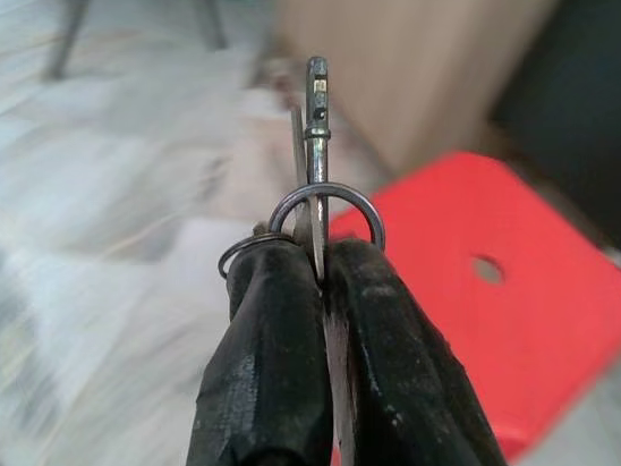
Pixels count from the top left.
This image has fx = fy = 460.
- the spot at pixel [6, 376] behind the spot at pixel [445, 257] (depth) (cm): 29.3
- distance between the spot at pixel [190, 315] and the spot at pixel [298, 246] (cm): 78.5
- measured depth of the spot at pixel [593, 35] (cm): 73.5
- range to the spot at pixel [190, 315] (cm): 82.8
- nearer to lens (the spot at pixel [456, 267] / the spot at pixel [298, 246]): spot at pixel [298, 246]
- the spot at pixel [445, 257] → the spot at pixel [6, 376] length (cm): 71.9
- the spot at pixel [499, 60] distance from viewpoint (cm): 80.7
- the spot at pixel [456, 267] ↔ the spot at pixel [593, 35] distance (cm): 55.6
